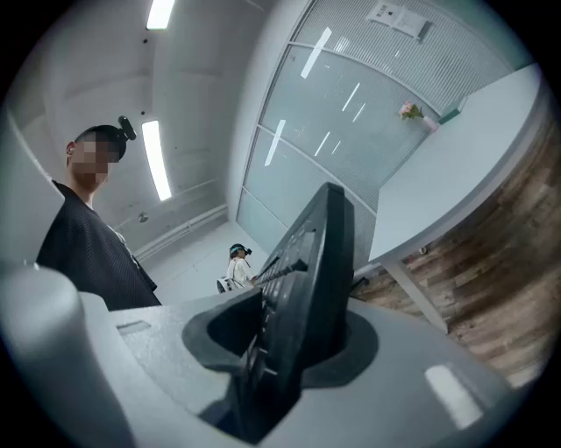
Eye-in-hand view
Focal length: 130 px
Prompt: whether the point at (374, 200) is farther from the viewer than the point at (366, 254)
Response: no

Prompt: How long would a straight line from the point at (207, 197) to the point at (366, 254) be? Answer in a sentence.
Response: The estimated distance from the point at (366, 254) to the point at (207, 197) is 3.51 m.

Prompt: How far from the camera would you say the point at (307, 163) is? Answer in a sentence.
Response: Measured from the camera, the point at (307, 163) is 1.44 m away.

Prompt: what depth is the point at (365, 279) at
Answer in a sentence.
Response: The depth at the point at (365, 279) is 1.55 m.

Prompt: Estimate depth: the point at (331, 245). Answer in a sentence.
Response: The depth at the point at (331, 245) is 0.06 m.

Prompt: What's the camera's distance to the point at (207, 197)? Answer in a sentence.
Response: The distance between the lens and the point at (207, 197) is 3.08 m.

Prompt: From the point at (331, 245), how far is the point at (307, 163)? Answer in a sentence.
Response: The Euclidean distance from the point at (331, 245) to the point at (307, 163) measures 1.58 m.

